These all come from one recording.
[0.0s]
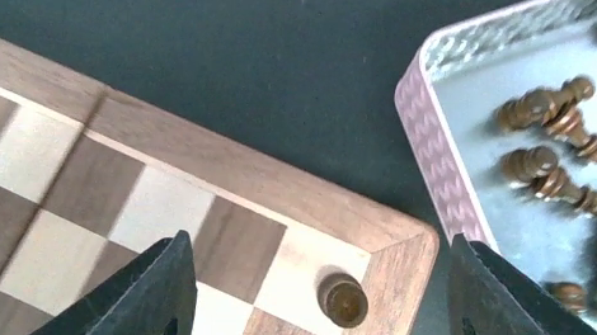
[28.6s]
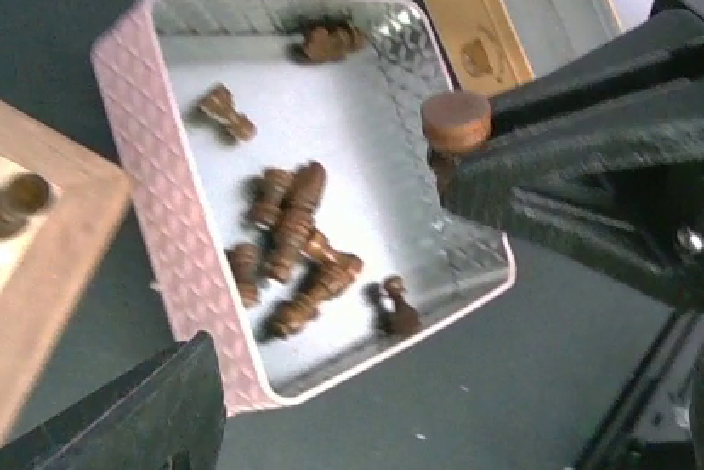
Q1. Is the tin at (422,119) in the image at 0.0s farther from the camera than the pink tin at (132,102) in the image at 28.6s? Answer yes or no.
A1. No.

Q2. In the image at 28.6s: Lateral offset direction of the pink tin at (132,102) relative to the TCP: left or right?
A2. Left.

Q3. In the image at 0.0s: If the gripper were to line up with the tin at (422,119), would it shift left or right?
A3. Right.

